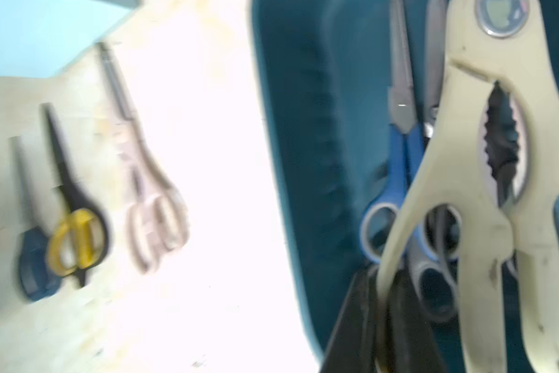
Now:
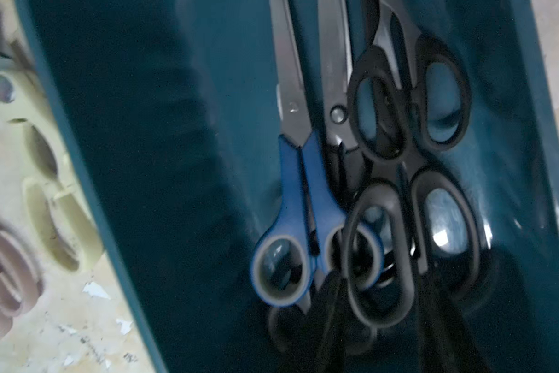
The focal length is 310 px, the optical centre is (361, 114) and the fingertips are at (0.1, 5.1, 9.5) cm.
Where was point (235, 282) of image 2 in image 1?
[342, 243]
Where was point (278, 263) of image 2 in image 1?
[380, 230]
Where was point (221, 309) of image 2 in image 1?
[334, 260]
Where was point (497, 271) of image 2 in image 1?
out of view
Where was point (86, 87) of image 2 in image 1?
[274, 73]
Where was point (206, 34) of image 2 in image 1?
[339, 49]
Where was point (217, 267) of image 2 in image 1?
[333, 224]
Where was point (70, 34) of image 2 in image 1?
[270, 37]
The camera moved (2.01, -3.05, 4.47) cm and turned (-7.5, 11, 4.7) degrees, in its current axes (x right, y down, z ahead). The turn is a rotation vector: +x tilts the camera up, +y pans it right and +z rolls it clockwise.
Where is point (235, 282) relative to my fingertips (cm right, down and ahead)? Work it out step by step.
In image 1: (342, 243)
Lens distortion: small
Without the rotation = (342, 243) rotated by (7.5, -11, -4.7) degrees = (292, 204)
Parallax in y = 204 - 282 = -78 px
Pixels from centre = 204 - 114 = 90 px
Depth = (focal length * move down - pixels from centre * move ahead) / parallax = (310 * (-3.05) - 90 * 4.47) / (-78) = (-945.5 - 402.3) / (-78) = -1347.8 / (-78) = 17.3 cm
Right of the camera ≈ -7.1 cm
Down from the camera ≈ 8.8 cm
From the fingertips = (right, down, depth) - fingertips = (-7.1, 8.8, 17.3) - (0.1, 5.1, 9.5) = (-7.2, 3.7, 7.8) cm
Would closing now pinch that exact spot? no
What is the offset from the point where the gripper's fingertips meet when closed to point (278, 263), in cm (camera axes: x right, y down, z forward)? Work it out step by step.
In image 1: (380, 230)
Lens distortion: small
Without the rotation = (380, 230) rotated by (7.5, -11, -4.7) degrees = (328, 187)
Parallax in y = 187 - 263 = -76 px
Pixels from centre = 187 - 114 = 73 px
Depth = (focal length * move down - pixels from centre * move ahead) / parallax = (310 * (-3.05) - 73 * 4.47) / (-76) = (-945.5 - 326.31) / (-76) = -1271.81 / (-76) = 16.7 cm
Right of the camera ≈ -4.5 cm
Down from the camera ≈ 7.5 cm
From the fingertips = (right, down, depth) - fingertips = (-4.5, 7.5, 16.7) - (0.1, 5.1, 9.5) = (-4.6, 2.4, 7.2) cm
Would closing now pinch that exact spot? no
